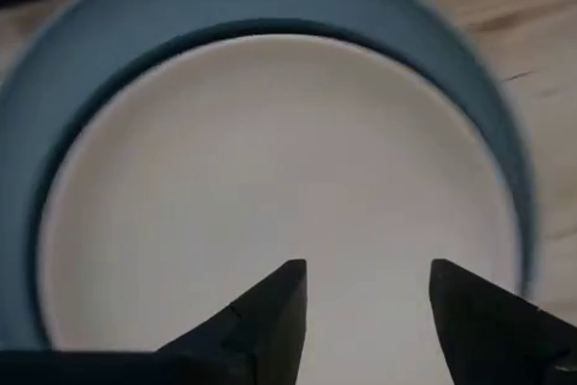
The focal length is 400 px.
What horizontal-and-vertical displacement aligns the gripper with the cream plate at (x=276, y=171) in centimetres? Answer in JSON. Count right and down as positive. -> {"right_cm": -4.0, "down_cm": -0.9}
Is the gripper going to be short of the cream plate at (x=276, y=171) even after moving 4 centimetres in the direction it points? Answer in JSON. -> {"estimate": true}
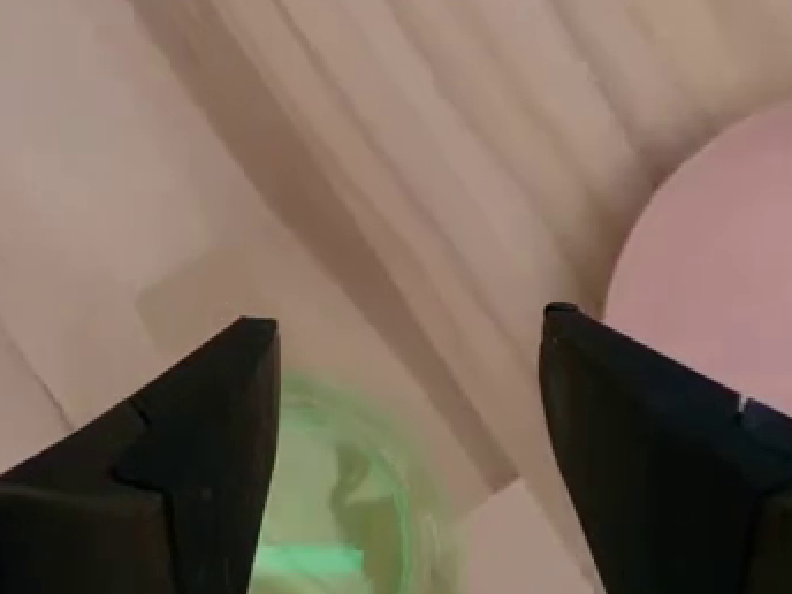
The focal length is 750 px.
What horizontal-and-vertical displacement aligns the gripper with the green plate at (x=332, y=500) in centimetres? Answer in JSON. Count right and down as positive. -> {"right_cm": -1.8, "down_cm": 17.2}
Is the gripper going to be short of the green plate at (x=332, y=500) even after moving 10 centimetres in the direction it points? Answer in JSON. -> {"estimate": true}
